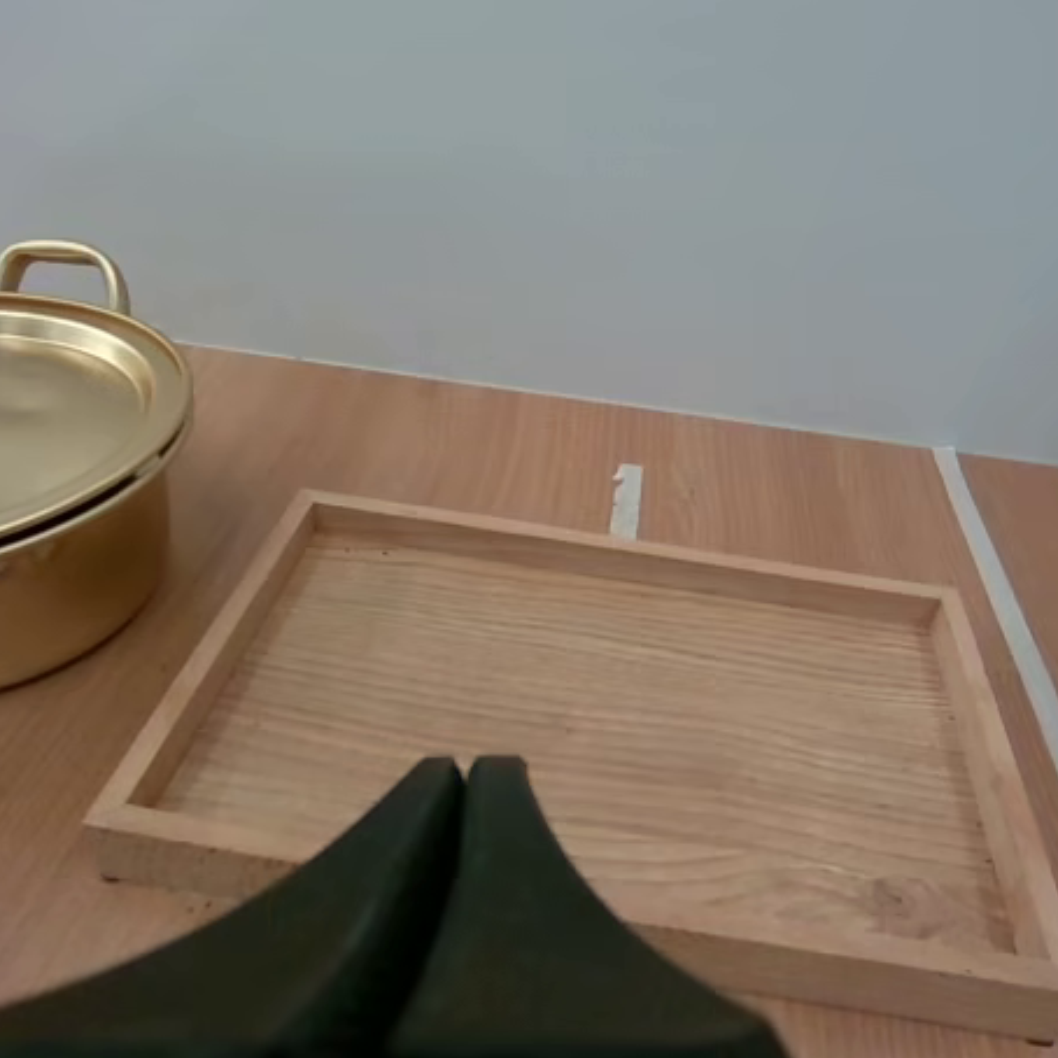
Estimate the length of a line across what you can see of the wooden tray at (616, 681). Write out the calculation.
Real span ≈ 26.0 cm
Edge pixels: (178, 678), (1034, 820)
Span in the image = √((1034 - 178)² + (820 - 678)²) = 868 px
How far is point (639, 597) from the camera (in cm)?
34.8
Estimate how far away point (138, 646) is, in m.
0.316
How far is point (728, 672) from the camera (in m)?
0.321
